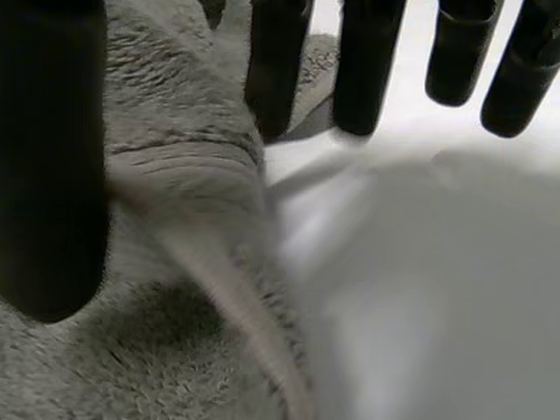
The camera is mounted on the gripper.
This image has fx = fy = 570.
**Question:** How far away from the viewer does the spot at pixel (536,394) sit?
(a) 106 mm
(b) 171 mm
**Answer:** (b)

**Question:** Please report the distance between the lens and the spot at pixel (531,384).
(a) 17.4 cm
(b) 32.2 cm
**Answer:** (a)

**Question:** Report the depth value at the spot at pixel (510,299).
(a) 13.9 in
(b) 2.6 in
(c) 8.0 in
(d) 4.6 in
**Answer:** (c)

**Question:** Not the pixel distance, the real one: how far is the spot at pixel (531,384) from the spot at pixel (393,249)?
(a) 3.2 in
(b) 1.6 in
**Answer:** (a)

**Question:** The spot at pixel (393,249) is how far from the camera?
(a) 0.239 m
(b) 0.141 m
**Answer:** (a)

